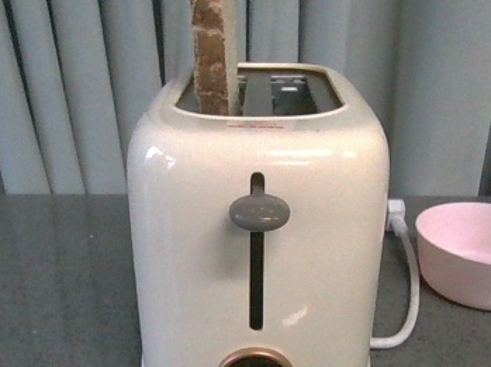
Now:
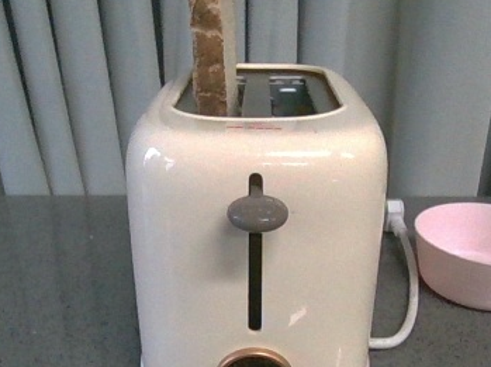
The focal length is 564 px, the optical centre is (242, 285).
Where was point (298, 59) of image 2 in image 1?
[300, 58]
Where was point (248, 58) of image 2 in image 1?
[249, 57]
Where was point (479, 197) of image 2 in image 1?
[479, 197]
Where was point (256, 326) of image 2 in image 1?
[258, 326]
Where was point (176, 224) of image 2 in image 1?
[178, 223]
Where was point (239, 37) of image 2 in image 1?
[240, 36]
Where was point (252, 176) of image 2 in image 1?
[254, 175]
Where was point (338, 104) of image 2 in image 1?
[339, 103]
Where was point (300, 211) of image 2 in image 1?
[302, 210]
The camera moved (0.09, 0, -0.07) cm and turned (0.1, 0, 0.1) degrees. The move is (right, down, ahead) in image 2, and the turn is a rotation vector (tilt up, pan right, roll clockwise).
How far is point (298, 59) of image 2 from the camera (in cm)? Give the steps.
Match in image 1: (300, 58)
Lens distortion: small
With the camera's turn undone = (300, 58) rotated by (-0.1, 0, -0.1) degrees = (300, 59)
Parallax in x = 300 - 298 = 2 px, too small to triangulate
Estimated depth: about 53.8 cm
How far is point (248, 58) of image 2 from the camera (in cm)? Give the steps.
Match in image 1: (249, 57)
Lens distortion: small
With the camera's turn undone = (249, 57) rotated by (-0.1, 0, -0.1) degrees = (249, 58)
Parallax in x = 249 - 248 = 1 px, too small to triangulate
Estimated depth: about 52.7 cm
